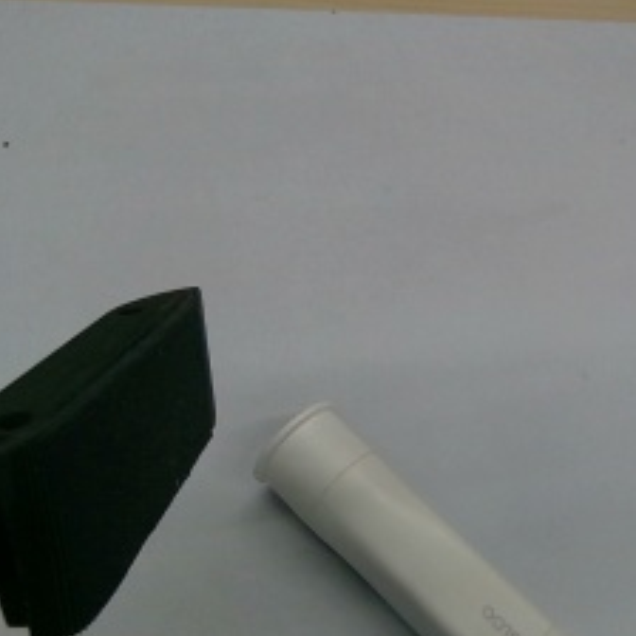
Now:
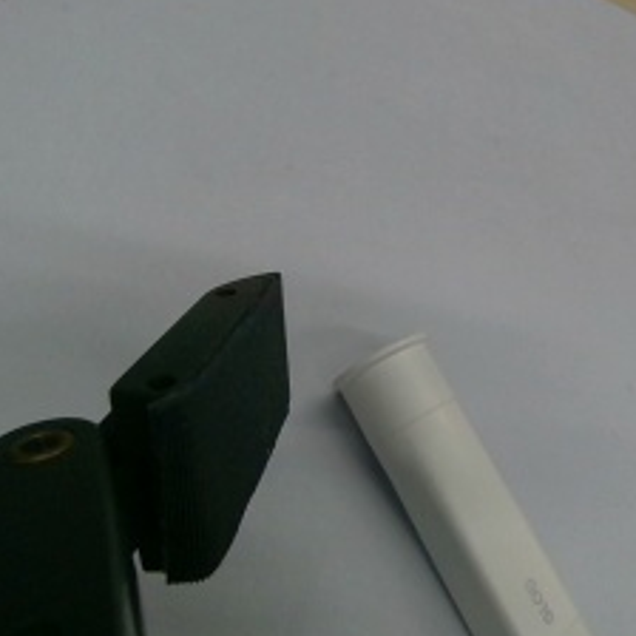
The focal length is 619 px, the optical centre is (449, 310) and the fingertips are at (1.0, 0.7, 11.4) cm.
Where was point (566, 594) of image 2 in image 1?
[536, 611]
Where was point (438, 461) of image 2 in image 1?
[364, 518]
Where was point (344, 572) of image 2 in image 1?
out of view
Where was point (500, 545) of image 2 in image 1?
[447, 581]
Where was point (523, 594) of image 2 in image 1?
[482, 623]
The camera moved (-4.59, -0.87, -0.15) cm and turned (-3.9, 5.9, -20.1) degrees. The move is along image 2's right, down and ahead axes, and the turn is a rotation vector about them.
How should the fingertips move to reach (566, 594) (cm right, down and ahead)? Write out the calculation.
Match in image 1: (536, 611)
Lens distortion: small
Without the rotation = (536, 611) rotated by (3.9, -5.9, 20.1) degrees = (373, 561)
Disparity in x = 373 - 566 = -193 px
Pixels from centre = 373 - 449 = -76 px
Depth = (focal length × move right - pixels from centre × move ahead) / disparity = (619 × (-4.59) - (-76) × (-0.15)) / (-193) = (-2841.21 - 11.4) / (-193) = -2852.61 / (-193) = 14.8 cm
Right of the camera = (x - centre x) × depth / focal length = (566 - 449) × 14.8 / 619 = 2.8 cm
Down from the camera = (y - centre y) × depth / focal length = (594 - 310) × 14.8 / 619 = 6.8 cm
From the fingertips = (right, down, depth) - fingertips = (2.8, 6.8, 14.8) - (1.0, 0.7, 11.4) = (1.8, 6.1, 3.4) cm
Would the fingertips close on that exact spot? no
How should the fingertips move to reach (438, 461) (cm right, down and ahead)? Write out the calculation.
Match in image 1: (364, 518)
Lens distortion: small
Without the rotation = (364, 518) rotated by (3.9, -5.9, 20.1) degrees = (241, 425)
Disparity in x = 241 - 438 = -197 px
Pixels from centre = 241 - 449 = -208 px
Depth = (focal length × move right - pixels from centre × move ahead) / disparity = (619 × (-4.59) - (-208) × (-0.15)) / (-197) = (-2841.21 - 31.2) / (-197) = -2872.41 / (-197) = 14.6 cm
Right of the camera = (x - centre x) × depth / focal length = (438 - 449) × 14.6 / 619 = -0.3 cm
Down from the camera = (y - centre y) × depth / focal length = (461 - 310) × 14.6 / 619 = 3.6 cm
From the fingertips = (right, down, depth) - fingertips = (-0.3, 3.6, 14.6) - (1.0, 0.7, 11.4) = (-1.3, 2.9, 3.2) cm
Would the fingertips close on that exact spot? no
